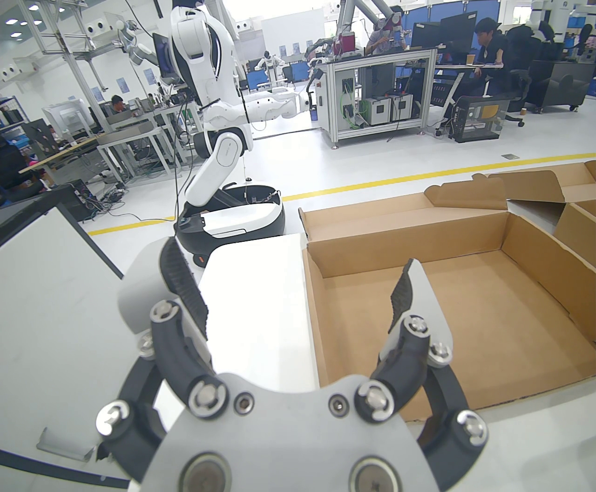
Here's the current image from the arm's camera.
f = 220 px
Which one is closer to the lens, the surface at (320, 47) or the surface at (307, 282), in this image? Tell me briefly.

It's the surface at (307, 282).

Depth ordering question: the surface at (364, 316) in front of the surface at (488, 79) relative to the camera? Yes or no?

yes

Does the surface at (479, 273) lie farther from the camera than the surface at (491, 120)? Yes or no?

no

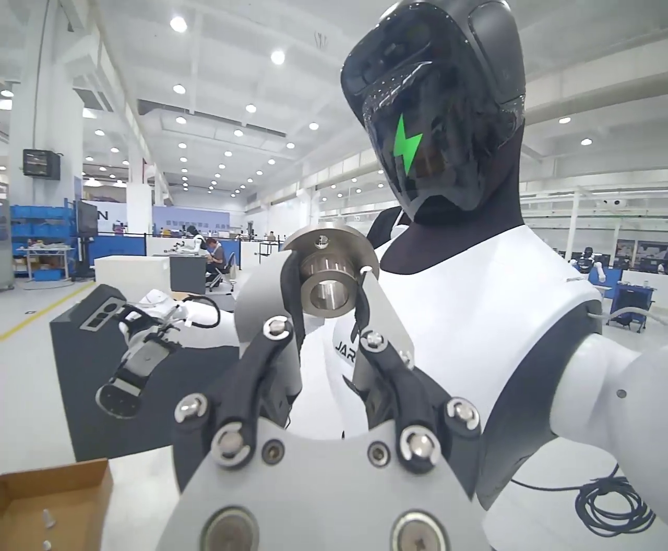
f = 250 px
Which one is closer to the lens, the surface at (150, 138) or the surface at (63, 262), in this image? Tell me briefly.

It's the surface at (63, 262).

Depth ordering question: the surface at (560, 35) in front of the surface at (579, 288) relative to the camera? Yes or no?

no

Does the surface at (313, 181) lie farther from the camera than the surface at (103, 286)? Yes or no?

yes

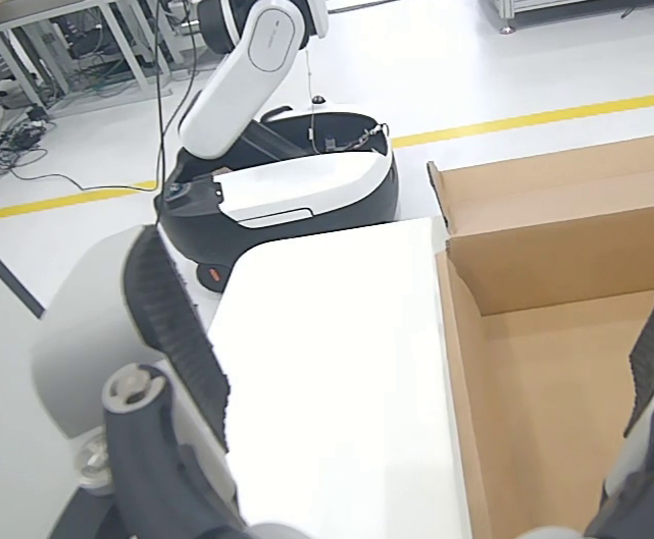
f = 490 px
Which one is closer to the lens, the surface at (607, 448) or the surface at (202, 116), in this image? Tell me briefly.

It's the surface at (607, 448).

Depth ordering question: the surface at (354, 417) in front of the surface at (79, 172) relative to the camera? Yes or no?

yes

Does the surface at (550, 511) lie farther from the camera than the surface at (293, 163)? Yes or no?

no

